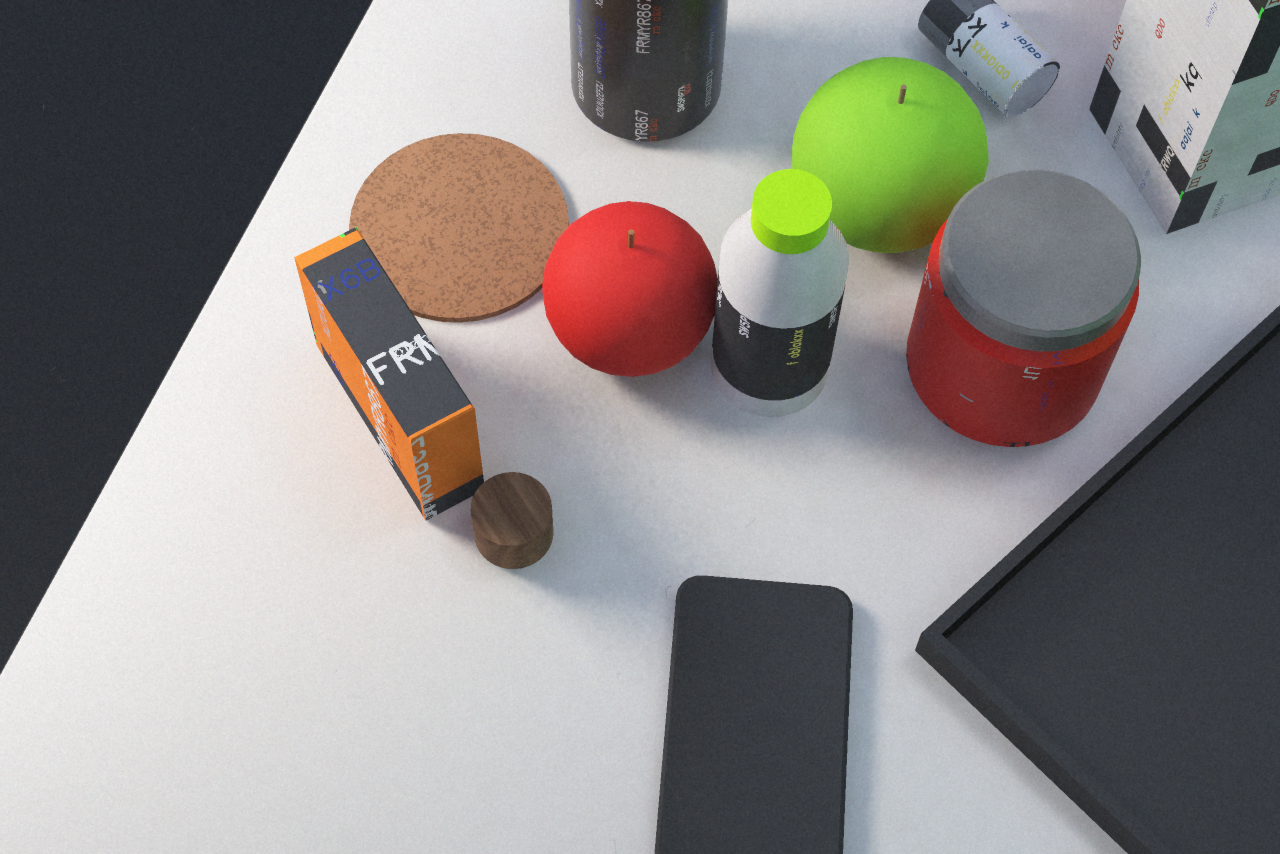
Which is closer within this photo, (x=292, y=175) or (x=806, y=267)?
(x=806, y=267)

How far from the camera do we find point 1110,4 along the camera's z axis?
38.66 inches

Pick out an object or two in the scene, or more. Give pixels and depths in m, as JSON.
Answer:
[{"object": "coaster", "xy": [461, 224], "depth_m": 0.916}, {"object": "cylinder", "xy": [512, 520], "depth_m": 0.828}]

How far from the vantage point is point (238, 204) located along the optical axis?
1.874 m

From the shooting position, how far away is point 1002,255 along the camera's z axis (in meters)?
0.805

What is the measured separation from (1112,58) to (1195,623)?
0.256m

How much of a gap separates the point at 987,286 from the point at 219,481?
1.066 feet

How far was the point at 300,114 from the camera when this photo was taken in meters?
1.921

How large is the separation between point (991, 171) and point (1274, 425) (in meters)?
0.170

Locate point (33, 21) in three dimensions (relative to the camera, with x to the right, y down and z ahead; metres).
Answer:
(-0.577, -0.386, 1.967)

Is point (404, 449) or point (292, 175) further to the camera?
point (292, 175)

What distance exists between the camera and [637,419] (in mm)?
877

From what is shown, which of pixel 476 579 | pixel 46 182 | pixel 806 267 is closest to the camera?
pixel 806 267

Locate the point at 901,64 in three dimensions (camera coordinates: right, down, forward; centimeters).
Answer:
(11.1, -15.3, 87.4)

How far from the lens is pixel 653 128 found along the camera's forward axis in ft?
3.039

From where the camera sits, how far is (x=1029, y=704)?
817 millimetres

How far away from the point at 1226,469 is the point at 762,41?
293 millimetres

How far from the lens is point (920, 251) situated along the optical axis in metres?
0.917
